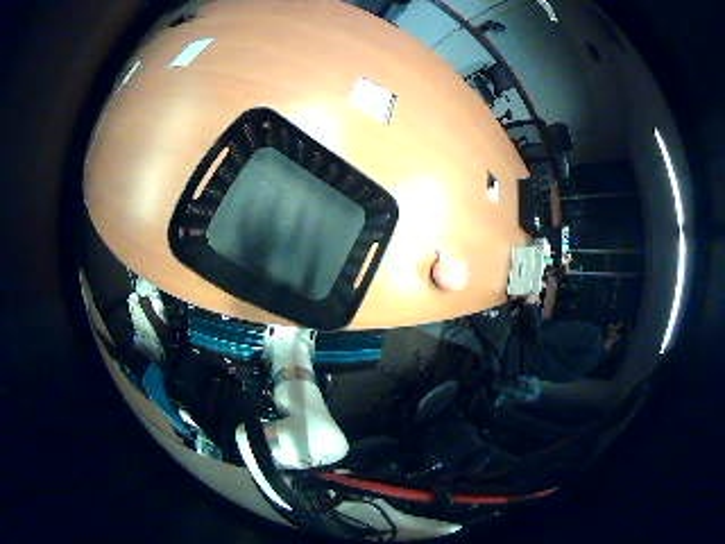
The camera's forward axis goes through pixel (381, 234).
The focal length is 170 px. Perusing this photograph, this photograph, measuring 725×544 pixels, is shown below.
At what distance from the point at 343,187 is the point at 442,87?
820mm

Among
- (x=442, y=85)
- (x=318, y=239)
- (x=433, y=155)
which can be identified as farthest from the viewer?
(x=442, y=85)

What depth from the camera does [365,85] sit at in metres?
0.47

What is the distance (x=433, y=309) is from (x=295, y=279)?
49.9cm

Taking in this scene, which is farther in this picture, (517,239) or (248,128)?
(517,239)

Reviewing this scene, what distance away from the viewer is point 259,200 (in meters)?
0.33

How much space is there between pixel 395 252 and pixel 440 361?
6.897ft

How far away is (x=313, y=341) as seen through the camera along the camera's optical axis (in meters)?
0.40

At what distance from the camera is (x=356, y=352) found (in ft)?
1.55

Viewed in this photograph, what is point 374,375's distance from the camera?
1265 mm

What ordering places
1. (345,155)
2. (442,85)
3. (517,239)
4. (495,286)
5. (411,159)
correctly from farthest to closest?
(517,239)
(495,286)
(442,85)
(411,159)
(345,155)

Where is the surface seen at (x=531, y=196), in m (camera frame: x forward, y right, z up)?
(1.012, 1.146, 0.264)

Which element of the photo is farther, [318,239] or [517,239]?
[517,239]

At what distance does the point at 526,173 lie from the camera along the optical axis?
4.459 ft

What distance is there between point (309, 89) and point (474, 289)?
1.03 metres

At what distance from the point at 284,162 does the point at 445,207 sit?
0.56 metres

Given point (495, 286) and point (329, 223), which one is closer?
point (329, 223)

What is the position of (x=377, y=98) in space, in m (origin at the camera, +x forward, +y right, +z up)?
(0.486, -0.018, 0.451)

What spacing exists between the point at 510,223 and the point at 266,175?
1.35 metres

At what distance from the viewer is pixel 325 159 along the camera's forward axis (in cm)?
31.1

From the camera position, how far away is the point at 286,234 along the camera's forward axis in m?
0.36

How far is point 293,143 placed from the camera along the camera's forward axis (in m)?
0.30

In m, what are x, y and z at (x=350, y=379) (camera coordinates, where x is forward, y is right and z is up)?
(1.145, -0.281, -1.299)
